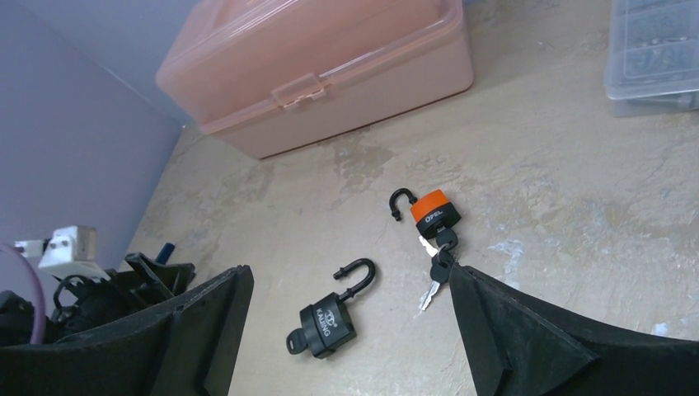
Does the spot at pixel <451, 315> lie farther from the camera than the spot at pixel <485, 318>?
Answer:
yes
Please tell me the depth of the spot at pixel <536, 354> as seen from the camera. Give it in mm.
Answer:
80
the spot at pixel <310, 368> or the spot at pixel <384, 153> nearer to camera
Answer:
spot at pixel <310, 368>
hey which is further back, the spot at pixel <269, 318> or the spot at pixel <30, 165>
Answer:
spot at pixel <30, 165>
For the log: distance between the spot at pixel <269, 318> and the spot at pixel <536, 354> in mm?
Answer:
426
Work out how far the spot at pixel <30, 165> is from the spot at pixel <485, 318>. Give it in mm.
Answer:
861
